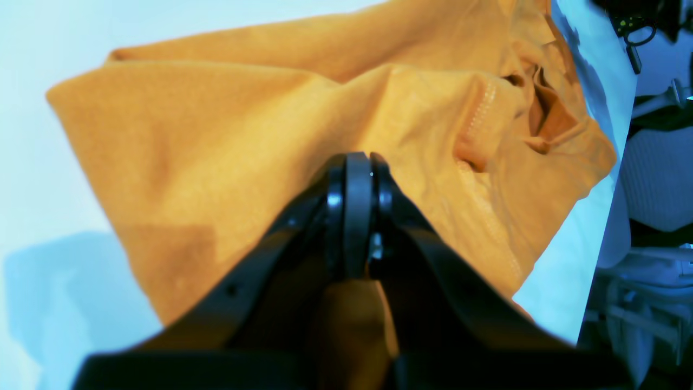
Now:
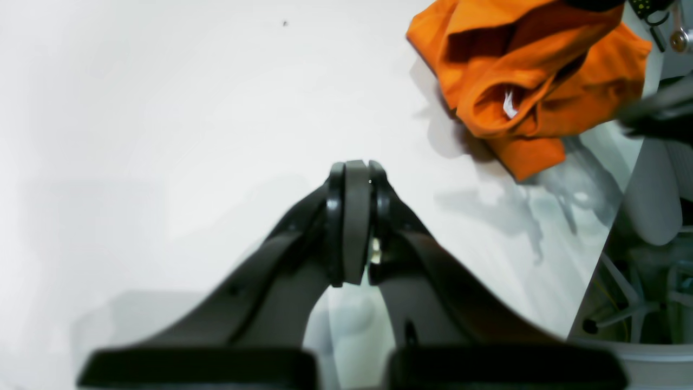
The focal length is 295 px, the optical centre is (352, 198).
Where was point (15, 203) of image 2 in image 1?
out of view
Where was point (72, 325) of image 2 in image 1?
out of view
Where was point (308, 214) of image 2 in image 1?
on the gripper
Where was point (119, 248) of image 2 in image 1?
out of view
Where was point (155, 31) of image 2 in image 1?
out of view
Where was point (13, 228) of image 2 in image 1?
out of view
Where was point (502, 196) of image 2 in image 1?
hidden
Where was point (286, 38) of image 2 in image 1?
out of view
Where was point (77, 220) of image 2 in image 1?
out of view
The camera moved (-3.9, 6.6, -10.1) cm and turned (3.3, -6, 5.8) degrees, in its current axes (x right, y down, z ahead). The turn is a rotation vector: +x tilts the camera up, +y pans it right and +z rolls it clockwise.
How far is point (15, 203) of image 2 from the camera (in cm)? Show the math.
In image 1: out of view, so can't triangulate
Depth ~ 10.1 cm
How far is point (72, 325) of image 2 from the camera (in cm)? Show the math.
In image 1: out of view, so can't triangulate
Depth ~ 10.2 cm
